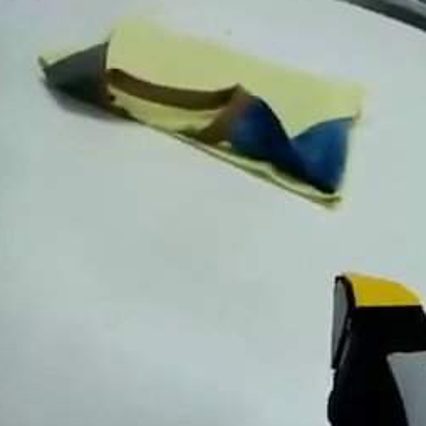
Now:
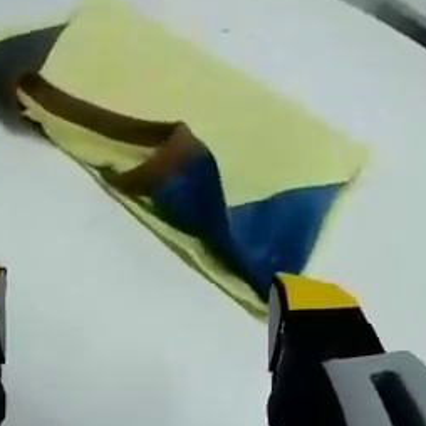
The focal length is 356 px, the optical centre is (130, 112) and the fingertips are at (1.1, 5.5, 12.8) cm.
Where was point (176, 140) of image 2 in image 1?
[237, 99]
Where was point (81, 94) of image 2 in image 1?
[157, 81]
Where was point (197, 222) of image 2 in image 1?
[267, 151]
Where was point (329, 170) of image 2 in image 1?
[343, 108]
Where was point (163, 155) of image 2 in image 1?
[229, 111]
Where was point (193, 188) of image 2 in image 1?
[259, 129]
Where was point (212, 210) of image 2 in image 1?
[277, 140]
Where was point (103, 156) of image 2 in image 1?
[183, 122]
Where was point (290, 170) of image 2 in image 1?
[316, 114]
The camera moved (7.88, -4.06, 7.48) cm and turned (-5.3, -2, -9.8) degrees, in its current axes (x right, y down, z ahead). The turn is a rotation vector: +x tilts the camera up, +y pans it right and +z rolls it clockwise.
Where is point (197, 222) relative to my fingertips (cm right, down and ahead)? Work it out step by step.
Match in image 1: (267, 151)
Lens distortion: small
With the camera's turn undone = (267, 151) rotated by (5.3, 2, 9.8) degrees = (274, 142)
Shift in y = 142 − 222 = -80 px
Pixels from centre = 142 − 112 = 30 px
Depth = (focal length × move down − pixels from centre × move ahead) ÷ shift = (356 × (-4.06) − 30 × 7.48) ÷ (-80) = (-1445.36 − 224.4) ÷ (-80) = -1669.76 ÷ (-80) = 20.9 cm
Right of the camera ≈ 4.1 cm
Down from the camera ≈ 6.8 cm
Offset = (right, down, depth) − fingertips = (4.1, 6.8, 20.9) − (1.1, 5.5, 12.8) = (3.0, 1.3, 8.1) cm
Between the fingers? no
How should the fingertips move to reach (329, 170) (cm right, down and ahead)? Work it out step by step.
Match in image 1: (343, 108)
Lens distortion: large, but it has little effect on this depth
With the camera's turn undone = (343, 108) rotated by (5.3, 2, 9.8) degrees = (361, 113)
Shift in y = 113 − 170 = -57 px
Pixels from centre = 113 − 112 = 1 px
Depth = (focal length × move down − pixels from centre × move ahead) ÷ shift = (356 × (-4.06) − 1 × 7.48) ÷ (-57) = (-1445.36 − 7.48) ÷ (-57) = -1452.84 ÷ (-57) = 25.5 cm
Right of the camera ≈ 16.2 cm
Down from the camera ≈ 4.7 cm
Offset = (right, down, depth) − fingertips = (16.2, 4.7, 25.5) − (1.1, 5.5, 12.8) = (15.1, -0.8, 12.7) cm
Between the fingers? no
